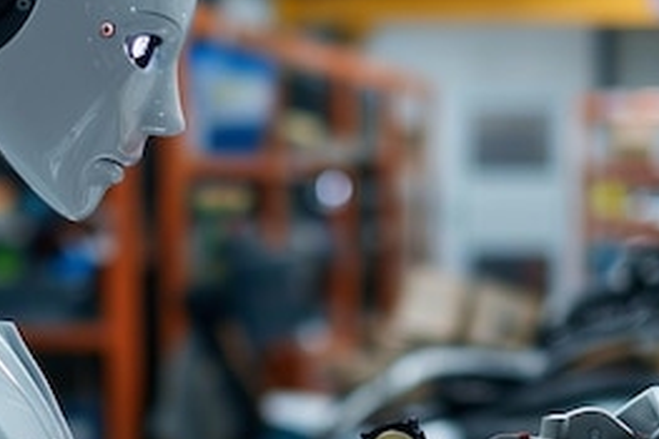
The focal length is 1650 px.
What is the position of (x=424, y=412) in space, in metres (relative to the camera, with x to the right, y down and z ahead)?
(0.37, 0.74, 6.34)

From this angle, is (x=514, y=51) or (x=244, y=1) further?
(x=514, y=51)

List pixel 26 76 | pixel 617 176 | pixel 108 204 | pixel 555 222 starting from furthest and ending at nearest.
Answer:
pixel 555 222, pixel 617 176, pixel 108 204, pixel 26 76

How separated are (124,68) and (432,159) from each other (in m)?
16.9

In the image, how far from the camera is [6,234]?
928 cm

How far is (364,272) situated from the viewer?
13935 millimetres

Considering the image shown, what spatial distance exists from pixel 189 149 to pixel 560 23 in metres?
11.9

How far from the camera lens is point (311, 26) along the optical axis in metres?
17.9

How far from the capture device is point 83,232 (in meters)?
8.67

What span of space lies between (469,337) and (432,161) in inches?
318

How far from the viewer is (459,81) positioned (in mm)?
19922

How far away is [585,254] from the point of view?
15304 mm

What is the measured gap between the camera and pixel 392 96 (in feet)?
48.0

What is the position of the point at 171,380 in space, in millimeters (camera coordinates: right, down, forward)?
(-753, 765, 7844)

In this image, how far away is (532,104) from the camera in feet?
64.6

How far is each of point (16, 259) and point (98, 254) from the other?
110 cm

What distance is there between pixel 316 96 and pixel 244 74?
546cm

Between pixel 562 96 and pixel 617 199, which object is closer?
pixel 617 199

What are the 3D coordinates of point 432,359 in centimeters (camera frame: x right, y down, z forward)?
(43, 58, 681)

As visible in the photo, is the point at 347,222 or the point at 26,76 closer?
the point at 26,76

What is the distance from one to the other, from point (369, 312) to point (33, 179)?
11.9 metres

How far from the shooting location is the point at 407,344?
34.6 feet

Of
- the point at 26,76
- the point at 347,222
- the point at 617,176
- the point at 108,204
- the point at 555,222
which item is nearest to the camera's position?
the point at 26,76
